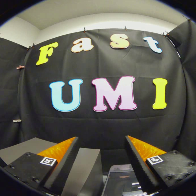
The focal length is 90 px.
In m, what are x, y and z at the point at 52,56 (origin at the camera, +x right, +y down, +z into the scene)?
(-0.516, -0.547, 0.872)

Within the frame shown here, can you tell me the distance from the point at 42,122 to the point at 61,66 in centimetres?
69.6

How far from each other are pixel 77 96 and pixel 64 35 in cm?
93.7

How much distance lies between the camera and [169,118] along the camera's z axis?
71.6cm

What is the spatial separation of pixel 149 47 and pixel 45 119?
145.0cm

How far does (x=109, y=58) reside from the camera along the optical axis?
2.682ft

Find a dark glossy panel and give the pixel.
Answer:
(121, 180)

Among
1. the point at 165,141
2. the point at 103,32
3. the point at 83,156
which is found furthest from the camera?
the point at 103,32

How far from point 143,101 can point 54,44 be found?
1.230 meters

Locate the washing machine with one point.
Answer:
(85, 172)

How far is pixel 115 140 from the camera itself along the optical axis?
0.771 meters

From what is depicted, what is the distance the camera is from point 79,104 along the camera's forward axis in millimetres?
819

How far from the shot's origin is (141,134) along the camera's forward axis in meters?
0.744

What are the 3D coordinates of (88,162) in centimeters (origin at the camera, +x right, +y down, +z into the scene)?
(-3.5, 25.3, 24.8)

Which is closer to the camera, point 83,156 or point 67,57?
point 83,156

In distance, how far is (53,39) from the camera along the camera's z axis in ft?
2.946

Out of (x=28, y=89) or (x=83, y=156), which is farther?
(x=28, y=89)

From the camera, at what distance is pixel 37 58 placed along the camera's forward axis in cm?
89.3

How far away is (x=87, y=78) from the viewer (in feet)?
2.712
